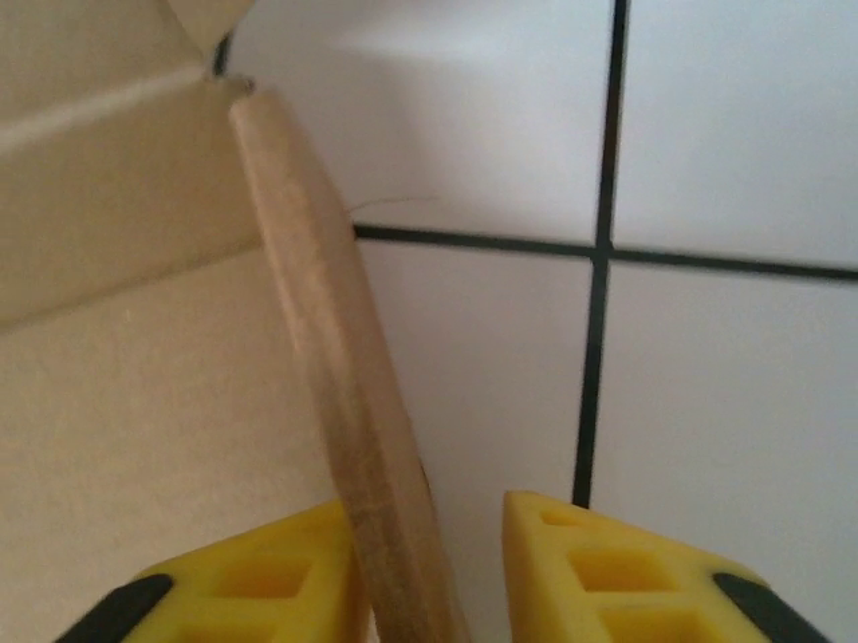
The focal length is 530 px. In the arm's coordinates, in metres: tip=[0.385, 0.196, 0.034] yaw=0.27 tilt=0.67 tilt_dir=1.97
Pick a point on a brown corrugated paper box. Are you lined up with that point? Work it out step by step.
Brown corrugated paper box: pixel (158, 436)
Where the gripper would land if it went straight down: (440, 522)
Gap right in the picture ≈ -0.065 m
Gap up in the picture ≈ 0.016 m
Picture right, in the arm's axes = (cos(yaw), sin(yaw)) = (cos(0.27), sin(0.27)) = (0.964, 0.267)
Picture up, in the arm's axes = (-sin(yaw), cos(yaw)) = (-0.267, 0.964)
Move = gap right × picture right + gap up × picture up = -0.065 × (0.964, 0.267) + 0.016 × (-0.267, 0.964) = (-0.067, -0.002) m
Target = tip + move = (0.385, 0.196) + (-0.067, -0.002) = (0.318, 0.194) m
Length of the move = √((-0.067)² + (-0.002)²) = 0.067 m
Lined up (within 0.02 m)? 0.067 ≥ 0.02, so no
